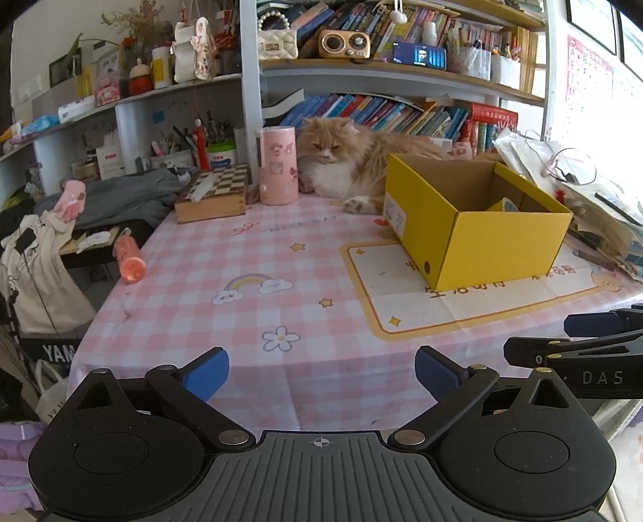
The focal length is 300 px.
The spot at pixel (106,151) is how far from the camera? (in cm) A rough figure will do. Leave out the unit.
71

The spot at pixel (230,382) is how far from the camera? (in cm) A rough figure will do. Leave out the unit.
28

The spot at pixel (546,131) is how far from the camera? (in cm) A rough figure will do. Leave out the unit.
71

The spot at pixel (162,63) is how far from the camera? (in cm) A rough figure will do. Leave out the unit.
57

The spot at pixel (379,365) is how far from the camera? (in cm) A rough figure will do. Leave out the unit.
29

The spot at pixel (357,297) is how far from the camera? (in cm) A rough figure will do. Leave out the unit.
36

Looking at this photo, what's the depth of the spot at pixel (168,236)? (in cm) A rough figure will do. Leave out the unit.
52

